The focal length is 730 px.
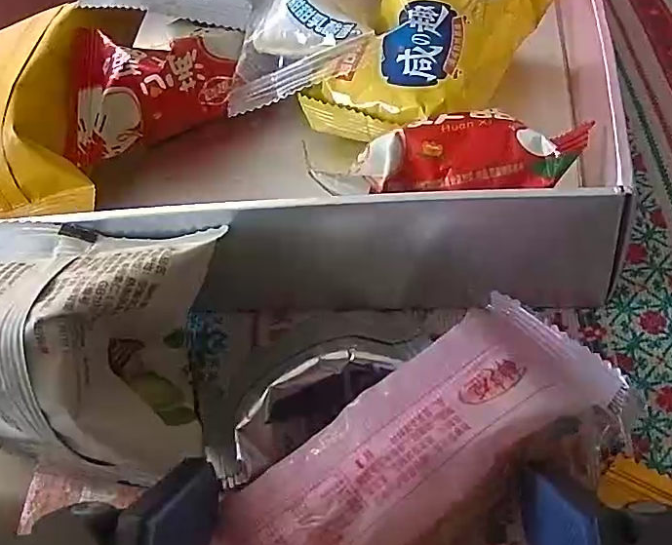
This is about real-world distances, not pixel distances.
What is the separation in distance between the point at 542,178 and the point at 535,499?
78 millimetres

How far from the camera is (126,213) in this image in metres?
0.17

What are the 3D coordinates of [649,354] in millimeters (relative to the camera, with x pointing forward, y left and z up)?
(171, -79, -20)

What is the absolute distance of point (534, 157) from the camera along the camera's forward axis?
163mm

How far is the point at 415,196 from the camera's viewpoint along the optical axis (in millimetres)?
154

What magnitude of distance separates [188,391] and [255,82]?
0.343ft

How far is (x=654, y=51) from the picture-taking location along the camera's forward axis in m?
0.23

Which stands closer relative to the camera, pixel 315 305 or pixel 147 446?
pixel 147 446

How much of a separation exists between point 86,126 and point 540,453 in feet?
0.58

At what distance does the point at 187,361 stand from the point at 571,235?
99 mm

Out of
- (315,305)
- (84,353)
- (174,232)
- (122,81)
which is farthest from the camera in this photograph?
(122,81)

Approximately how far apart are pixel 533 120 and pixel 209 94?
4.17 inches

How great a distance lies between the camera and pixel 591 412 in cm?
14.1

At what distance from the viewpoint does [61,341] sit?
0.14 metres

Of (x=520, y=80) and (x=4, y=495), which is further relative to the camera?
(x=520, y=80)

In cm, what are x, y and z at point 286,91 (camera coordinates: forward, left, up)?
(22.2, 1.6, 5.7)

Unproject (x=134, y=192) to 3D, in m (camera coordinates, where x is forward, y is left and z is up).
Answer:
(0.240, 0.069, 0.027)

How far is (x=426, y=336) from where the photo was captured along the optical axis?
0.614 feet

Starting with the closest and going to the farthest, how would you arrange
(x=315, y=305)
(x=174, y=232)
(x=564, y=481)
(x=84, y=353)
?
1. (x=564, y=481)
2. (x=84, y=353)
3. (x=174, y=232)
4. (x=315, y=305)

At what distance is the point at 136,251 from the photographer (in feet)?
0.52

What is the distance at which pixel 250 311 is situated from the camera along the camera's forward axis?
0.20 m

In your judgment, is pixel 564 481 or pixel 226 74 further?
pixel 226 74

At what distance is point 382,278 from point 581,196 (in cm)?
5.7
